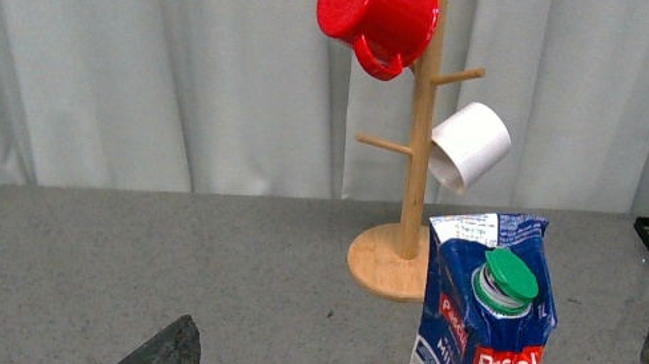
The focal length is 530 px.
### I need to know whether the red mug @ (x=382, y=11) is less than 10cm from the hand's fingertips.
no

